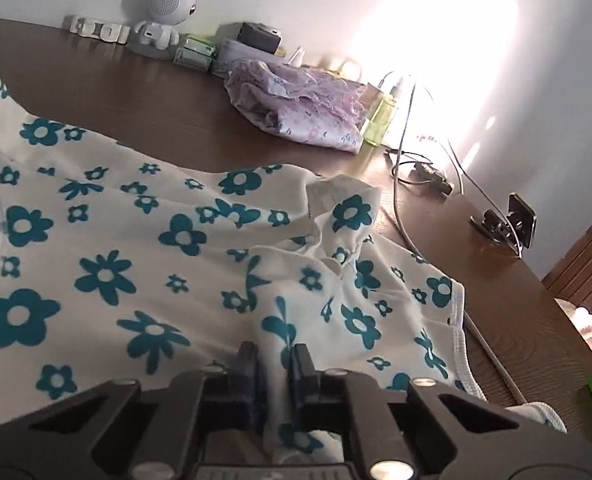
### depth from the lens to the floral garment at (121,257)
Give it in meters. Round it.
about 0.18 m

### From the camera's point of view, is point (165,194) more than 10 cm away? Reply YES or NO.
YES

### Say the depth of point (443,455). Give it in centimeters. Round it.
about 6 cm

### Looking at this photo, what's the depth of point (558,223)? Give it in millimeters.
about 1011 mm

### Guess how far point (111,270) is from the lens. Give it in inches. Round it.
about 7 in

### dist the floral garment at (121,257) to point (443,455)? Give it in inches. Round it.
about 6 in

